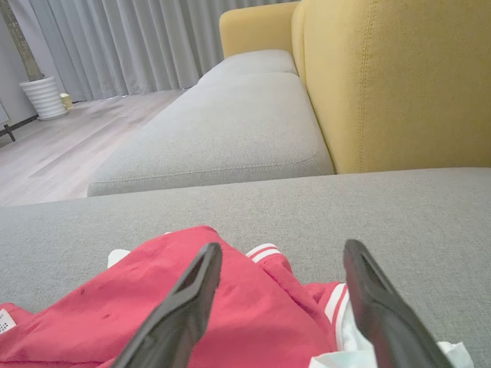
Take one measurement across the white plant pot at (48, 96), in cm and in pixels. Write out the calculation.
Physical size ≈ 28.7 cm
Endpoints: (31, 103), (59, 92)
Size in pixels = √((59 − 31)² + (103 − 92)²) = 30 px
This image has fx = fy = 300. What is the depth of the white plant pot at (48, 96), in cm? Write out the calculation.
Depth = focal length × physical size ÷ size in pixels = 300 × 28.7 ÷ 30 = 287.0 cm
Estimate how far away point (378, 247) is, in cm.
30.8
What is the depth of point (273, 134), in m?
0.715
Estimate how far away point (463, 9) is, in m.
0.431
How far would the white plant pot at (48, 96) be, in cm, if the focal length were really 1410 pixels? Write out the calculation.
Depth = focal length × physical size ÷ size in pixels = 1410 × 28.7 ÷ 30 = 1348.9 cm
